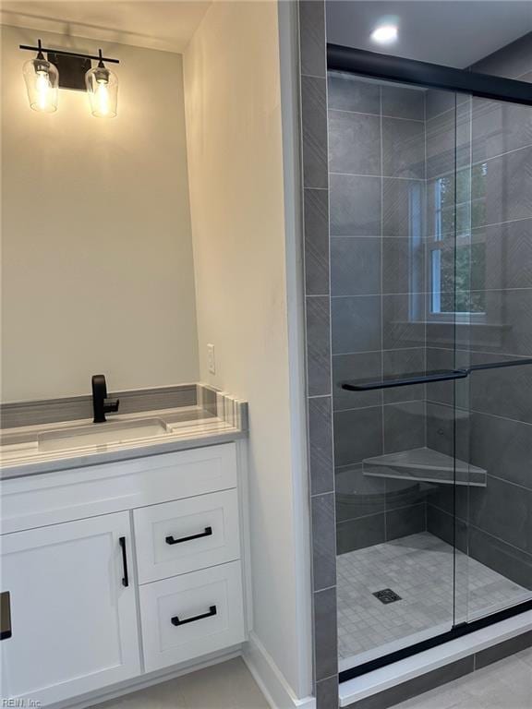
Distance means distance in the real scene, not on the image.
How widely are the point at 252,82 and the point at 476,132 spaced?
1029mm

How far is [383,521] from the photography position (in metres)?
2.05

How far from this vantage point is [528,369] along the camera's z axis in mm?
2113

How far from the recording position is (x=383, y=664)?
1.65 metres

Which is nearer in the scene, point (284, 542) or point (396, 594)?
point (284, 542)

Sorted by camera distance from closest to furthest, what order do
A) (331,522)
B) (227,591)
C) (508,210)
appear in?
(331,522) < (227,591) < (508,210)

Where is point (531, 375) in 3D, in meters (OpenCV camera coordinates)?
(1.17, 0.09, 2.10)

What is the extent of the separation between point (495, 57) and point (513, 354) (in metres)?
1.37

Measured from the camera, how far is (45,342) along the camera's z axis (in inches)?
78.4

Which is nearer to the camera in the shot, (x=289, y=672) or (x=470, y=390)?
(x=289, y=672)

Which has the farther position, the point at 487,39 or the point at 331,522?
the point at 487,39

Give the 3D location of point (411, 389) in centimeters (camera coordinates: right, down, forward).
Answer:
(59, 14, 194)

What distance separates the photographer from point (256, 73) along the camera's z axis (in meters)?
1.44

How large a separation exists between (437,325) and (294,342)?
86 centimetres

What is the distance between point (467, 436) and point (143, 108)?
2042mm

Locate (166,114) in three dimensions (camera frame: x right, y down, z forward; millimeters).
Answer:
(-442, -1072, 2123)

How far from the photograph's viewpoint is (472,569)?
2.17m

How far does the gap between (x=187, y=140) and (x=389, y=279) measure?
111 cm

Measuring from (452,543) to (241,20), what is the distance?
2.18 metres

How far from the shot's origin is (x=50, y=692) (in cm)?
153

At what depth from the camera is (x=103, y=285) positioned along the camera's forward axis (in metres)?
2.07

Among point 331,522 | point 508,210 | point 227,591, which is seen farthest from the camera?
point 508,210

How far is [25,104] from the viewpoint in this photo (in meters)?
1.89
